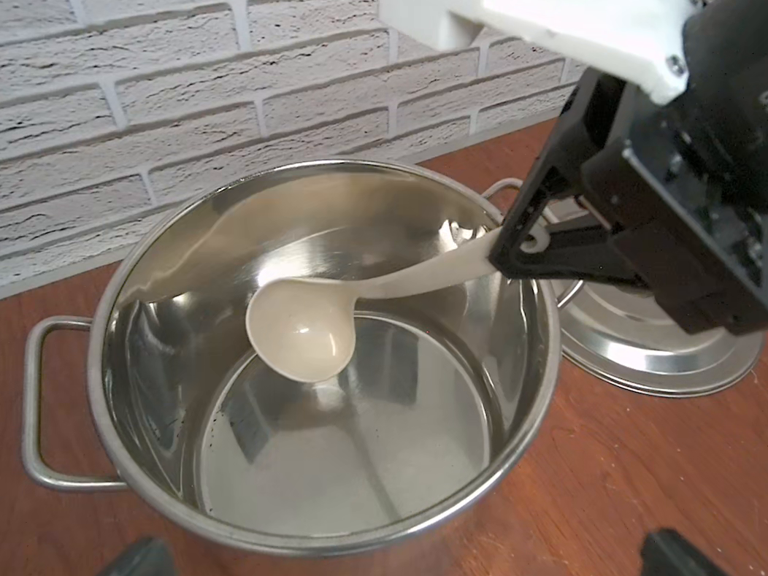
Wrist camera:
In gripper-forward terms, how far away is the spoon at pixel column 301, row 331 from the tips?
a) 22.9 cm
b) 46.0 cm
a
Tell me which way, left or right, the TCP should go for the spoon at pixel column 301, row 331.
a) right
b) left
b
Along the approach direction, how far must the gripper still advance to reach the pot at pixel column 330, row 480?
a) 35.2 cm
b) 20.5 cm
b
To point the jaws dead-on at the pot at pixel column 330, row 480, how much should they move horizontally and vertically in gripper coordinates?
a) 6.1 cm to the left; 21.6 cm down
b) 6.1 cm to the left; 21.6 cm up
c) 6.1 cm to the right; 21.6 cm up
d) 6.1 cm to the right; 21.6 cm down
a
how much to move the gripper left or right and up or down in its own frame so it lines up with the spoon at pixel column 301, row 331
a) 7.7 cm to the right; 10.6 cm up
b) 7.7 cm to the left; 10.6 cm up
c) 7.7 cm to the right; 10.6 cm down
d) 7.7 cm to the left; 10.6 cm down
d
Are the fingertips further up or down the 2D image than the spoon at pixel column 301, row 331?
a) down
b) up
a
